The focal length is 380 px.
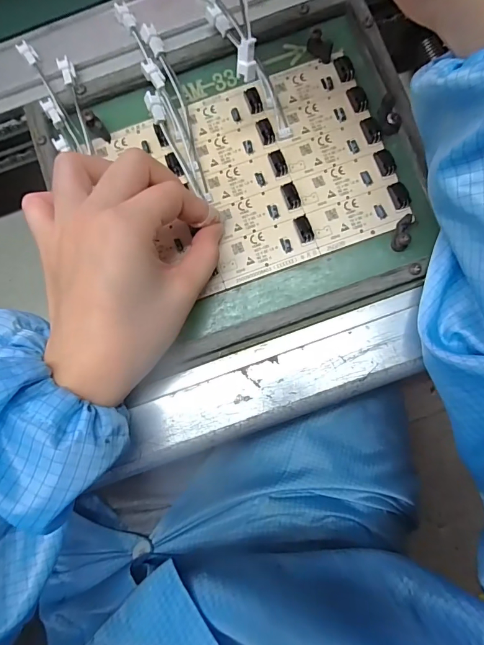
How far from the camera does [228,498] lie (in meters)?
0.413

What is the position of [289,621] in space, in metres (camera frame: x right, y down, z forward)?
(0.031, 0.195, 0.245)

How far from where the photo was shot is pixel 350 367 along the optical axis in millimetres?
226

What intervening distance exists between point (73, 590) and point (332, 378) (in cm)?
38.1

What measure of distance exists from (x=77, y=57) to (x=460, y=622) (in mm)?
422

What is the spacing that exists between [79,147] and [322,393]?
0.229m

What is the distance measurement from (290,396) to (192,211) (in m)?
0.122

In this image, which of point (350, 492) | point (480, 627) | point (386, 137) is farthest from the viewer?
point (350, 492)

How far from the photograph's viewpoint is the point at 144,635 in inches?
10.28

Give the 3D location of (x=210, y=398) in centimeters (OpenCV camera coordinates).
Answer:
(-1.9, 4.6, 22.8)

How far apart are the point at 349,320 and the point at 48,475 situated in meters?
0.178

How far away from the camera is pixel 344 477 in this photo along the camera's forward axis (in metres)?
0.413

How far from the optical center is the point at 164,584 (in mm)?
276

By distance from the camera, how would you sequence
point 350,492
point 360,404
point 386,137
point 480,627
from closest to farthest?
point 480,627 → point 386,137 → point 350,492 → point 360,404

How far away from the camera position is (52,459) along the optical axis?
0.161 meters

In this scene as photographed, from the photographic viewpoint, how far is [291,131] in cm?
25.4

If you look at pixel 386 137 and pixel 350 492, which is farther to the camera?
pixel 350 492

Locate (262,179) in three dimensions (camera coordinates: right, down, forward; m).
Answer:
(0.013, -0.095, 0.251)

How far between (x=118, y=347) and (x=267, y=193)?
5.54 inches

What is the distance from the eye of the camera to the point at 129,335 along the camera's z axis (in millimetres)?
186

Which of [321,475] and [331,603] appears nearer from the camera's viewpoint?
[331,603]

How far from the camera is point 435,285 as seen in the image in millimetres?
217

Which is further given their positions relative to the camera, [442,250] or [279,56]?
[279,56]
